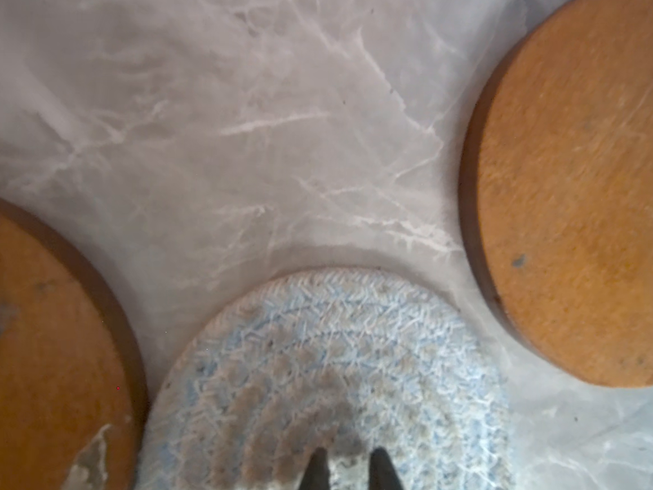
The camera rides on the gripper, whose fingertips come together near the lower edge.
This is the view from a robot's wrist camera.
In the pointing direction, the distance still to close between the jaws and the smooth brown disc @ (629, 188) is 4.4 centimeters.
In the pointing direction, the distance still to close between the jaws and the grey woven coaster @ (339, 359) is 1.7 centimeters.
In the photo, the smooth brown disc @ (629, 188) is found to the right of the gripper.
